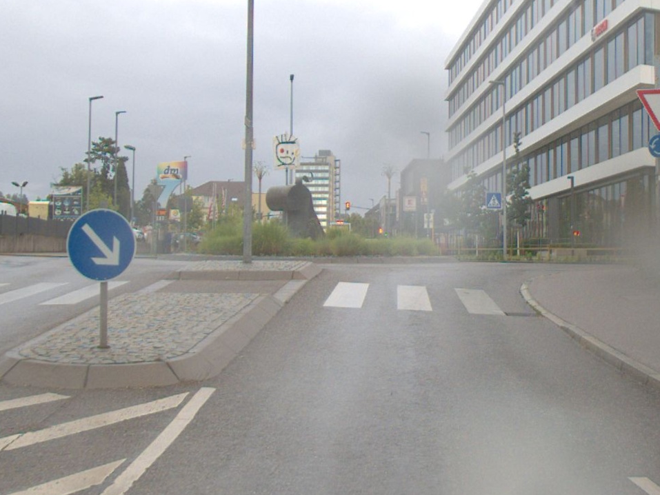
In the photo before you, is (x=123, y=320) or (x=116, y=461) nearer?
(x=116, y=461)

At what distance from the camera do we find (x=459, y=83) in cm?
5197

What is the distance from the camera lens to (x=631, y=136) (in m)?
11.7

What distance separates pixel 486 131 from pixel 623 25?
4085 centimetres

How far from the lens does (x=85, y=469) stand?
652 centimetres

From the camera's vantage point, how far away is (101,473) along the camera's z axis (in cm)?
631

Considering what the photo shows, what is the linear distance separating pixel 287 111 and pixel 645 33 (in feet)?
14.4

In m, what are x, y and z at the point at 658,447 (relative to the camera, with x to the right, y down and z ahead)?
(2.19, 1.28, 7.32)

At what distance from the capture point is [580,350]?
11783mm

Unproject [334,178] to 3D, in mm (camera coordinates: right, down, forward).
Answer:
(45, -567, 9686)

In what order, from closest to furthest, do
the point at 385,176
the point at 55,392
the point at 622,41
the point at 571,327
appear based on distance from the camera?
the point at 55,392, the point at 622,41, the point at 571,327, the point at 385,176

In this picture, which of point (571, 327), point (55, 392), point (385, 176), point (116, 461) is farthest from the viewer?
point (385, 176)

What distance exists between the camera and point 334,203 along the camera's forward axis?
9.79 m

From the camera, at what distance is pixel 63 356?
31.3 feet

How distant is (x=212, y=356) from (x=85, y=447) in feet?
9.36

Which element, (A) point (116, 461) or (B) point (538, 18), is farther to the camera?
(B) point (538, 18)

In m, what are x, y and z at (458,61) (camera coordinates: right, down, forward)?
(6.05, -8.37, 51.79)

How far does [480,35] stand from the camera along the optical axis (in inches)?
2035

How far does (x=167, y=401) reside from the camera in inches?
377

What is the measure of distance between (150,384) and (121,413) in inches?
59.0

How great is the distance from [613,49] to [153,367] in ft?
19.3

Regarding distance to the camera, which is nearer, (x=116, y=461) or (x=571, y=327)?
(x=116, y=461)

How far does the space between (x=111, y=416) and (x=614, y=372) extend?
482cm
